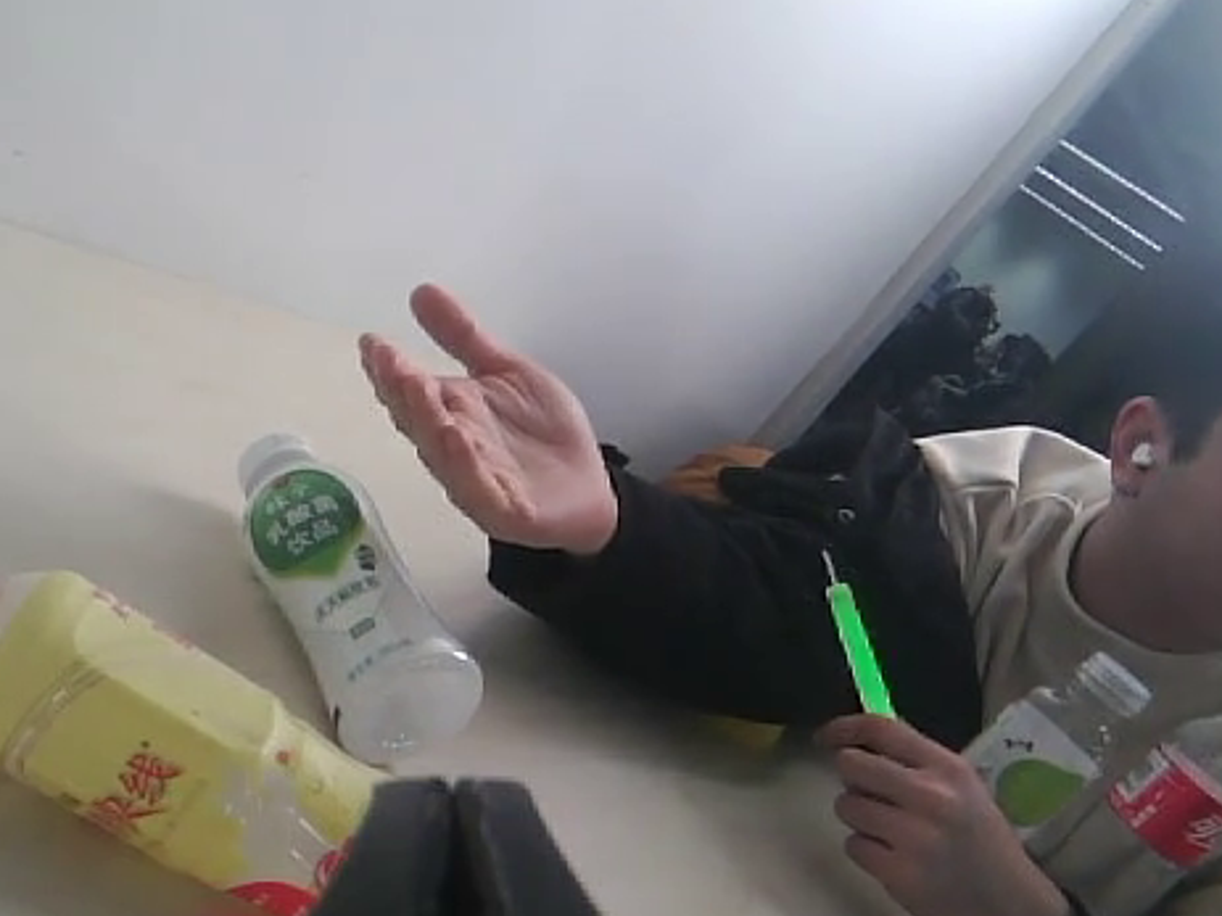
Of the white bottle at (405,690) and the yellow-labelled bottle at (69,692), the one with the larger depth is the white bottle.
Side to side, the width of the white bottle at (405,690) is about 5.4 centimetres.
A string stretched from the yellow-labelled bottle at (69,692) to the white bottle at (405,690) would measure 17.1 centimetres.
